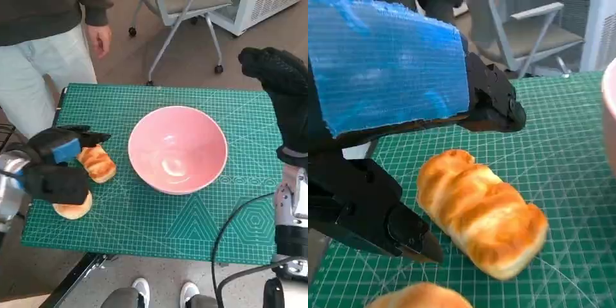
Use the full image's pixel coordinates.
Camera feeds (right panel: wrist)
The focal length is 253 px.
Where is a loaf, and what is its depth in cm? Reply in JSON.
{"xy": [479, 212], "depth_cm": 16.4}
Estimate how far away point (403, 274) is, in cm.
18.4
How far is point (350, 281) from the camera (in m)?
0.18
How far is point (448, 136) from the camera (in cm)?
29.8
